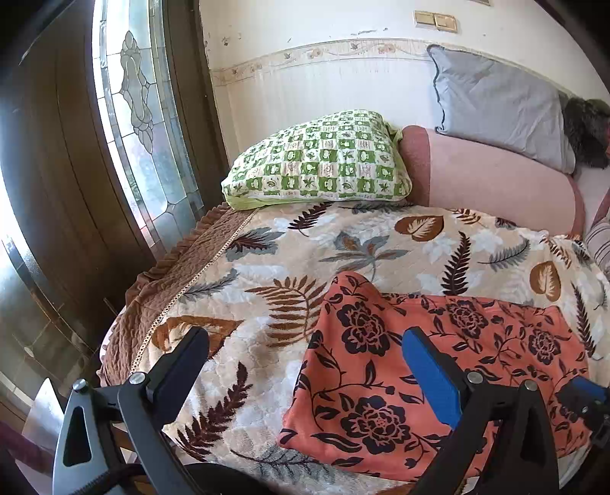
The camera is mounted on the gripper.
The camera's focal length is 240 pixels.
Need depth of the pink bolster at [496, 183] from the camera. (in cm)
About 51.9 cm
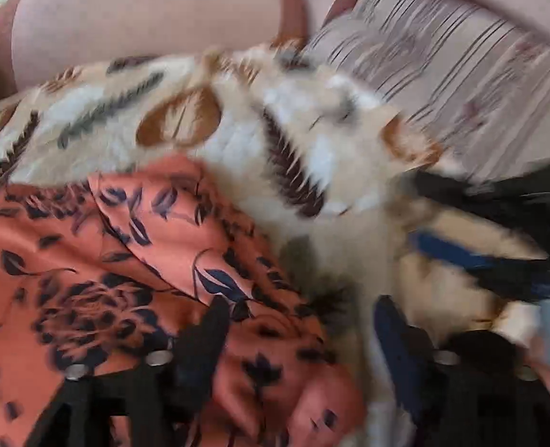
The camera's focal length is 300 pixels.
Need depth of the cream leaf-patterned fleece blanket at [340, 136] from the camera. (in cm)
About 34.7 cm
